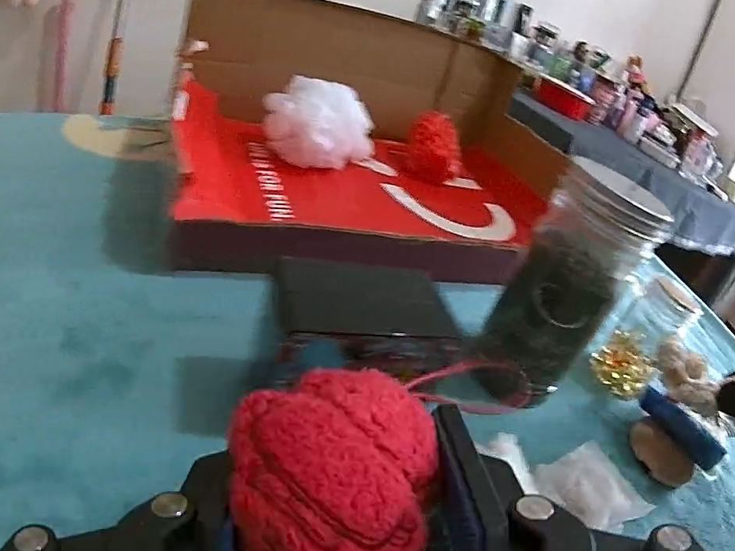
Query: For someone standing in front of the camera and facing it, is the cardboard box at pixel (255, 49) to their right or left?
Result: right
Query: Scanning the photo bottom row first and moving up, which gets encountered earlier, the small red knitted ball at pixel (435, 159) or the red knitted plush at pixel (334, 461)?
Result: the red knitted plush
Query: If the image is revealed gradually from the bottom up, which of the red knitted plush at pixel (334, 461) or the small red knitted ball at pixel (435, 159) appears first?
Result: the red knitted plush
Query: If the camera had to face away from the cardboard box at pixel (255, 49), which way would it rotate, right or left?
Result: right
